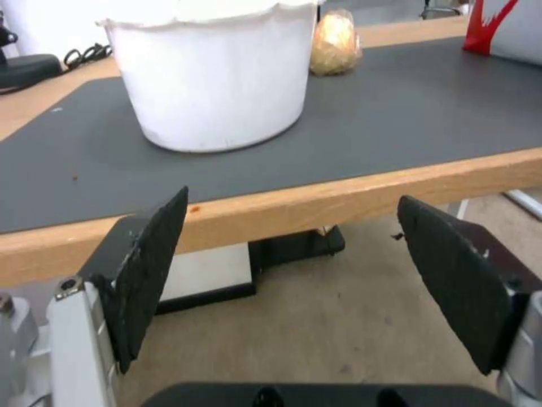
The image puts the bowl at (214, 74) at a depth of 0.229 meters.
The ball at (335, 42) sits 0.409 meters from the camera.
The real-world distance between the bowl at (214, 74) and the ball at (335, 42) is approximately 0.251 meters.
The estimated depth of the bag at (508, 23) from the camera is 0.403 meters.
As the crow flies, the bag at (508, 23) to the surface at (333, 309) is 0.853 meters.
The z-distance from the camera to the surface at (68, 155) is 0.284 meters.
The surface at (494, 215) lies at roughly 1.400 meters from the camera.
